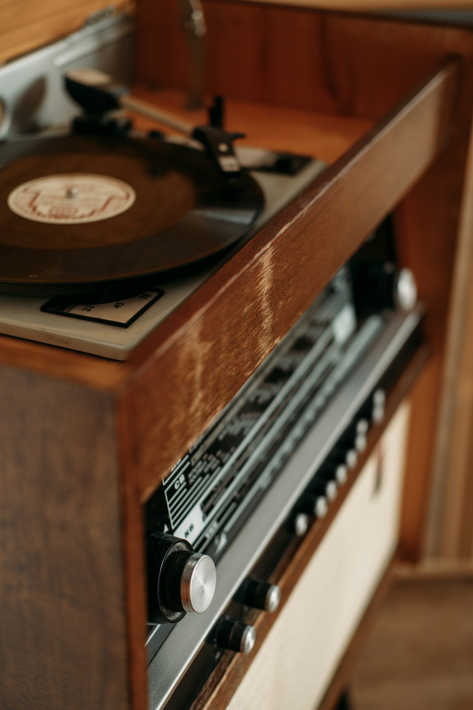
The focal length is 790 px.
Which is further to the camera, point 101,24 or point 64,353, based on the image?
point 101,24

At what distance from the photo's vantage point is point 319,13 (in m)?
1.12

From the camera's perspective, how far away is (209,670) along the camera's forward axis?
727 mm

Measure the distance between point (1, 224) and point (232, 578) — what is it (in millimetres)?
394

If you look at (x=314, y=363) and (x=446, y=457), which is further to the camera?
(x=446, y=457)

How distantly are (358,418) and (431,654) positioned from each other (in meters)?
0.69

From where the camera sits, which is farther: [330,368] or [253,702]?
[330,368]

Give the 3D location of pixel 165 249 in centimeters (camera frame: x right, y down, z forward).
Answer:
(-6, -9, 67)

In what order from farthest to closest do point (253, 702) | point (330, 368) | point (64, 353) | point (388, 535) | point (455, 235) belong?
point (388, 535), point (455, 235), point (330, 368), point (253, 702), point (64, 353)

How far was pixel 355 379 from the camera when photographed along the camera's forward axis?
1.07 metres

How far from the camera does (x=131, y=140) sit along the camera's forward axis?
0.92 meters

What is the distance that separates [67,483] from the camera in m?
0.48

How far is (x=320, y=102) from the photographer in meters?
1.19

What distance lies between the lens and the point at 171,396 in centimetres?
51

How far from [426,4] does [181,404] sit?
0.86m

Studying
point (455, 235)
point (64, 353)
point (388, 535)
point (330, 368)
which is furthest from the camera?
point (388, 535)

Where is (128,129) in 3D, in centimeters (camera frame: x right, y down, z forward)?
(-14, -29, 101)

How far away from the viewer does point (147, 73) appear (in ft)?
4.18

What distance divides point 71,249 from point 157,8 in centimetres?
70

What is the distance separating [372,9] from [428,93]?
267 millimetres

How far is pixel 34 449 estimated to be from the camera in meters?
0.48

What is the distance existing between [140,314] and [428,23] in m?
0.70

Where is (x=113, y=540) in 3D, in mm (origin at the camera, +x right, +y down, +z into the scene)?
(-75, 113, 480)
